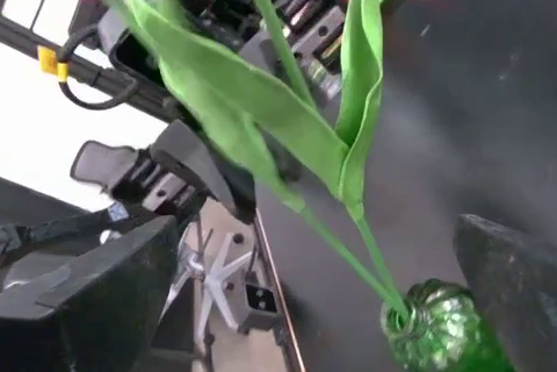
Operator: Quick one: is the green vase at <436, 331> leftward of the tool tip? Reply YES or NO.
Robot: NO
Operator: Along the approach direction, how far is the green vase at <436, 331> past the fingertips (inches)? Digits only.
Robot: 3.4
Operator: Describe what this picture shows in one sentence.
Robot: A close view between two dark gripper fingers shows green stems and leaves in a shiny green vase on a dark surface, with robotic equipment and the base of a swivel chair in the background.
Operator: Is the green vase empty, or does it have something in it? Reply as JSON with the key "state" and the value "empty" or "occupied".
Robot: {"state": "occupied"}
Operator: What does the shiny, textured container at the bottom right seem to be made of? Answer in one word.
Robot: Glass
